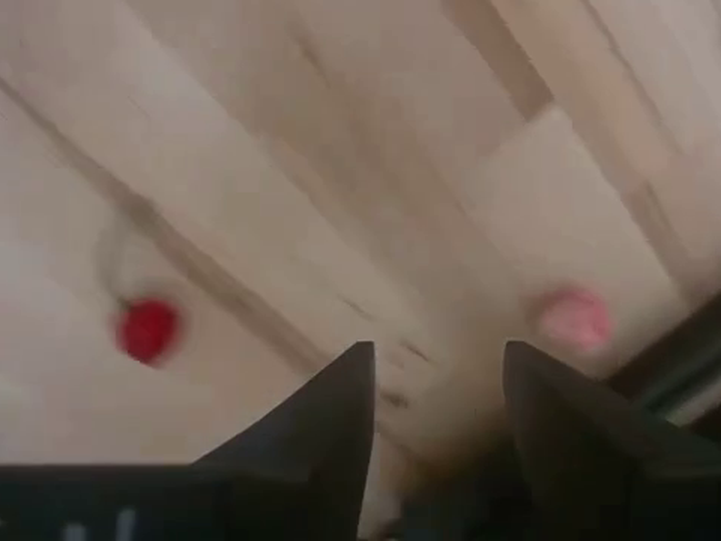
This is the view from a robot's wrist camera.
From the camera, how far is pixel (x=579, y=80) in centimetres? Answer in a sentence. Answer: Pixel (x=579, y=80) appears at a camera distance of 17.4 centimeters.
How far would I have to move to get from pixel (x=588, y=23) to pixel (x=188, y=323) in a straight line in centimetres? Answer in a sentence. Answer: The direct distance between pixel (x=588, y=23) and pixel (x=188, y=323) works out to 19.2 centimeters.
what is distance of pixel (x=607, y=468) to the camera
[centimetres] Answer in a sentence. Answer: Pixel (x=607, y=468) lies at roughly 6.1 centimeters from the camera.
How far is pixel (x=588, y=23) from me, looking through this camera in centimetres? Answer in a sentence. Answer: The image puts pixel (x=588, y=23) at a depth of 16.7 centimeters.
How far back from the lens is pixel (x=718, y=110) in centimetres? Answer in a sentence. Answer: The distance between the lens and pixel (x=718, y=110) is 17.9 centimeters.
Next, the distance between pixel (x=610, y=114) and pixel (x=718, y=110). [centimetres] Answer in a sentence. Answer: The direct distance between pixel (x=610, y=114) and pixel (x=718, y=110) works out to 4.5 centimeters.
Let me know the depth of pixel (x=488, y=392). [centimetres] Answer in a sentence. Answer: Seen from the camera, pixel (x=488, y=392) lies at a depth of 22.2 centimeters.
